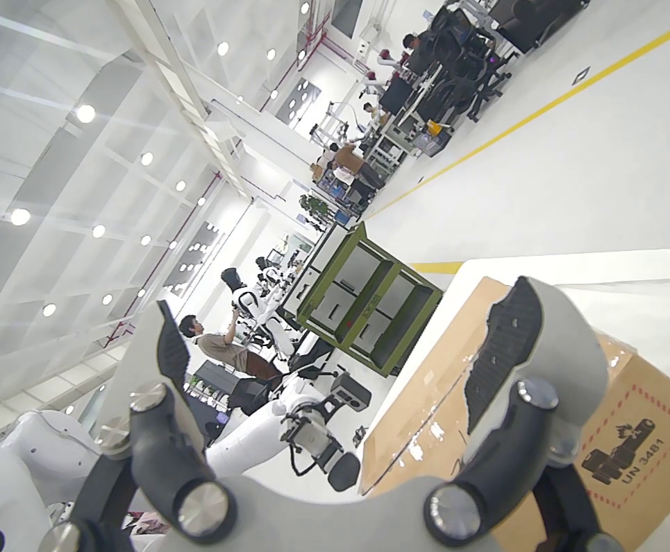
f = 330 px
> How far does the spot at (x=255, y=207) lie from the point of view of this shot?
[a] 3.22 metres
[b] 7.01 metres
[c] 15.24 metres
[d] 33.15 metres
[b]
> What is the distance between the camera and the spot at (x=166, y=387)?
[a] 0.08 metres
[b] 0.04 metres
[a]
> the depth at the spot at (x=530, y=396)?
[a] 0.11 metres
[b] 0.07 metres
[c] 0.18 metres
[b]
> How far away does the spot at (x=539, y=187) sit from the point where this was shot?
[a] 1.95 metres
[b] 1.04 metres
[a]
> Please tell me the depth of the spot at (x=350, y=61) as seen from the camera.
[a] 7.06 metres
[b] 3.37 metres
[a]
